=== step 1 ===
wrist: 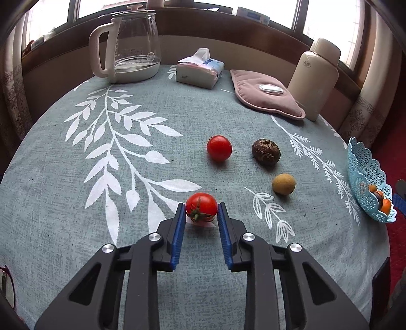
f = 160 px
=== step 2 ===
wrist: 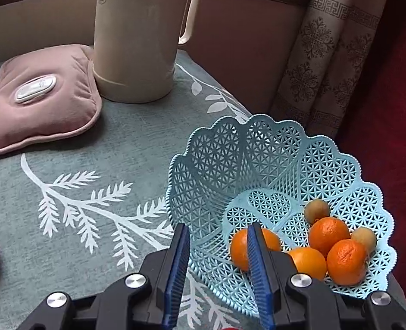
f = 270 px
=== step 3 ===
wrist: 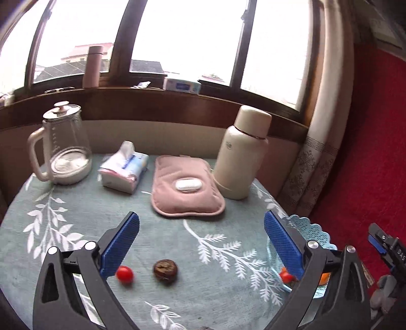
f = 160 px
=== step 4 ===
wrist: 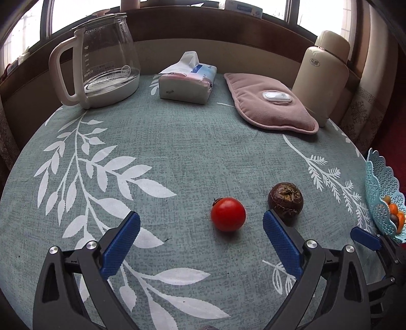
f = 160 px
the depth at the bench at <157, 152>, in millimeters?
Approx. 176 millimetres

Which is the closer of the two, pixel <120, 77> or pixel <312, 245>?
Pixel <312, 245>

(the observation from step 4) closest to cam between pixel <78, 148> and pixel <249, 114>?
Pixel <78, 148>

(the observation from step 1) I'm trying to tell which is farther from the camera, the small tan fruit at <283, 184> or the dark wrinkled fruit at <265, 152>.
The dark wrinkled fruit

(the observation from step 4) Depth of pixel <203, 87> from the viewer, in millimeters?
Approx. 240 millimetres

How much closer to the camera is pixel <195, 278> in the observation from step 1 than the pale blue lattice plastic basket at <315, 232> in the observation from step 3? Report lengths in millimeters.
195 millimetres

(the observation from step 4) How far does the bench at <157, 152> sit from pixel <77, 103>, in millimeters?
Approx. 217 millimetres

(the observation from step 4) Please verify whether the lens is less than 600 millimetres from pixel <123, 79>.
Yes

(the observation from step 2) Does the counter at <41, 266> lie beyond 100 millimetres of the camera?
Yes

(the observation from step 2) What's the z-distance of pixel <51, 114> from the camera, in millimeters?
Approx. 254 millimetres

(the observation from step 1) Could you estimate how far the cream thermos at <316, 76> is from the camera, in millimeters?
Approx. 263 millimetres

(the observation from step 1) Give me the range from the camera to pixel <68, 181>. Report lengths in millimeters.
Approx. 127 millimetres

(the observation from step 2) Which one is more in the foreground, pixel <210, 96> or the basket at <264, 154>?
The basket at <264, 154>

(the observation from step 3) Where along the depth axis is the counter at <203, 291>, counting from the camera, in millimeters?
Approx. 194 millimetres

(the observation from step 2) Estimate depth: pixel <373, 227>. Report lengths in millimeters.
Approx. 221 millimetres

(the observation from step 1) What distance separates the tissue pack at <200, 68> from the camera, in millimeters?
Approx. 289 millimetres

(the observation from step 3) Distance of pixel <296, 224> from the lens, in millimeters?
Approx. 315 millimetres

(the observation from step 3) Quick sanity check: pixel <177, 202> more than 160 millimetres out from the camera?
Yes

